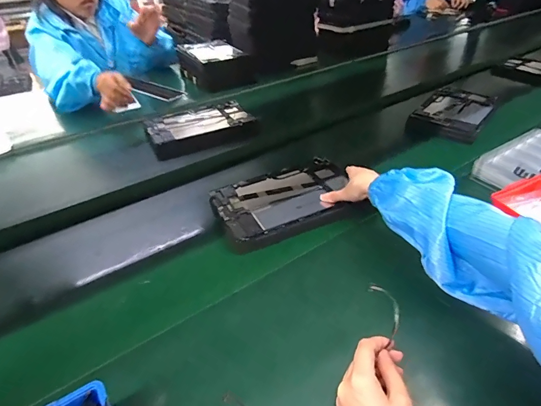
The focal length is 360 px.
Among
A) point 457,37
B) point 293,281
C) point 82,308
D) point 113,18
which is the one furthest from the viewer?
point 457,37

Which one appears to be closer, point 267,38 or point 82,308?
point 82,308

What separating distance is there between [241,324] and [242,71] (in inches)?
33.27

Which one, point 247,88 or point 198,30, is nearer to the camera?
point 247,88

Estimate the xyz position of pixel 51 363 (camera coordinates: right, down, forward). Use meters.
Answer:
(-0.281, 0.206, 0.485)

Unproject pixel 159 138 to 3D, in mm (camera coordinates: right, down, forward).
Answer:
(-247, -145, 829)

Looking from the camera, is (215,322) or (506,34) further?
(506,34)

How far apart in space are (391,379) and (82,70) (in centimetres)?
97.7

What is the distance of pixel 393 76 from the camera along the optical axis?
58.61 inches

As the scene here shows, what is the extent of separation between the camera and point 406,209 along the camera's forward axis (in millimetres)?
436

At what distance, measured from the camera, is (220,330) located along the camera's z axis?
0.435 meters

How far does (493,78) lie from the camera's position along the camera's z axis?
1.109m

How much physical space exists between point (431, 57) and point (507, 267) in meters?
1.408

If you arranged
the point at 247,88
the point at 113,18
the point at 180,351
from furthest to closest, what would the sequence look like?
1. the point at 113,18
2. the point at 247,88
3. the point at 180,351

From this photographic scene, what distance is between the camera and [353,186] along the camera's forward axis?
0.535 meters

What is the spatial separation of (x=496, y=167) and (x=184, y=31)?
145.5 cm

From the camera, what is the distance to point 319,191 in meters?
0.626

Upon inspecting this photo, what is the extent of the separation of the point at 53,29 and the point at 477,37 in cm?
160.9

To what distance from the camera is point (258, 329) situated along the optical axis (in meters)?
0.426

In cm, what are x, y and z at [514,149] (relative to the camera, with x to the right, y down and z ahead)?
(47.2, -10.3, 66.9)

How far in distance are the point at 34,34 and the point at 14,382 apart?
101.8 centimetres

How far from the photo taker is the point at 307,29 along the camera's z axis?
131.4cm

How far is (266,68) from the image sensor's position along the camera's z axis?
1.133 meters
